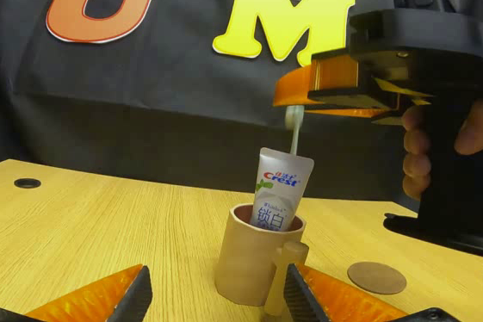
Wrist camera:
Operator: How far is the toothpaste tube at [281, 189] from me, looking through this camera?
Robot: about 207 mm
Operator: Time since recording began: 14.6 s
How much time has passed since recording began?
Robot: 14.6 s
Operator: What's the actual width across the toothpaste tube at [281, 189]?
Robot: about 37 mm
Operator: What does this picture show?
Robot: A hand-held gripper with orange fingers is over a tan mug containing a white Crest tube on a wooden table.
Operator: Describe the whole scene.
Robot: A tan mug with a white Crest tube standing in it sits on a light wooden table, with a flat brown disc nearby. A hand at the right holds a black gripper with orange fingers over the mug, and another pair of orange and black fingers shows at the bottom edge. Behind the table is a dark covering with large colourful letters on it.
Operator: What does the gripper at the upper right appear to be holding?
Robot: A thin, pale stick-like object
